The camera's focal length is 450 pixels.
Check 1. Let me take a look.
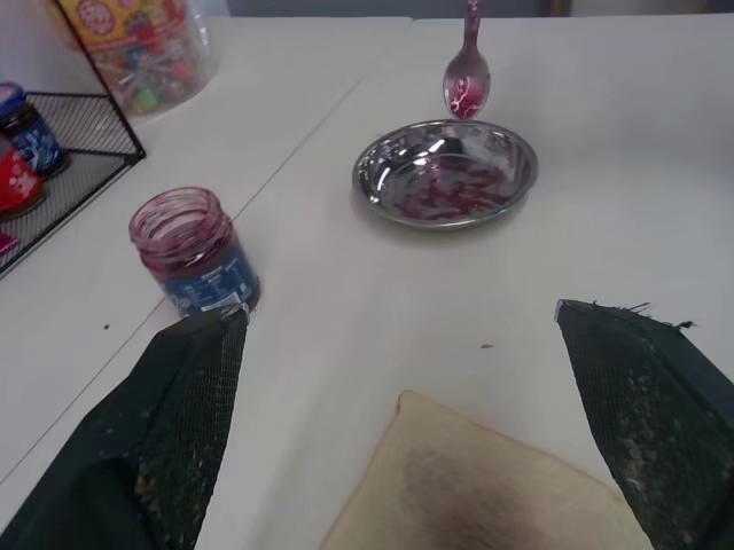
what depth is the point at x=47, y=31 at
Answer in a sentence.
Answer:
It's about 18.7 inches away.
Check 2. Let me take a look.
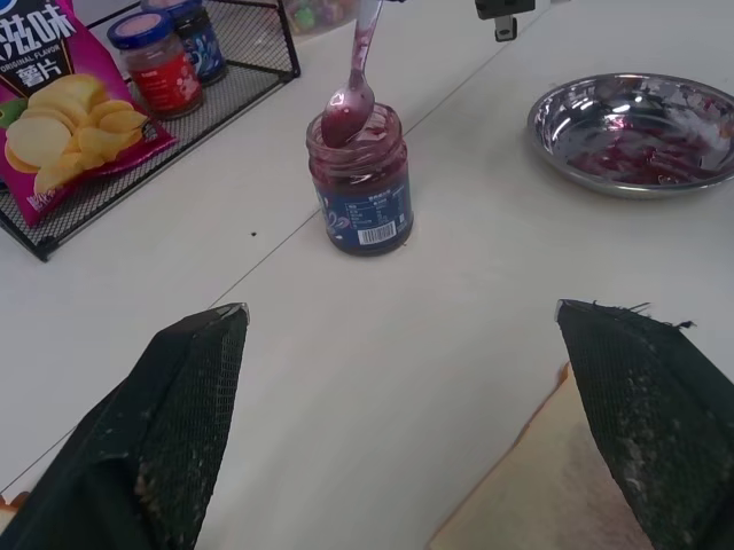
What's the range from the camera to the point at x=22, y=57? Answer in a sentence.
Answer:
I'd estimate 11.6 inches.
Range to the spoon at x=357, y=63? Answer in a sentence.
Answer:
I'd estimate 9.3 inches.
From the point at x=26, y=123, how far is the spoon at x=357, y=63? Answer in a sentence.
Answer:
That's roughly 9.5 inches.
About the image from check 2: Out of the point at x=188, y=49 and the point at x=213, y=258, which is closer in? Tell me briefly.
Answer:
the point at x=213, y=258
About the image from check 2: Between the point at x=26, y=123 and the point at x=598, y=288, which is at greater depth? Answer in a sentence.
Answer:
The more distant is the point at x=26, y=123.
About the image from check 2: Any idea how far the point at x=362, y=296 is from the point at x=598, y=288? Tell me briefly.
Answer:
Just about 5.2 inches.
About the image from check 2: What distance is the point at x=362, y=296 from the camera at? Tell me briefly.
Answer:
Around 10.8 inches.
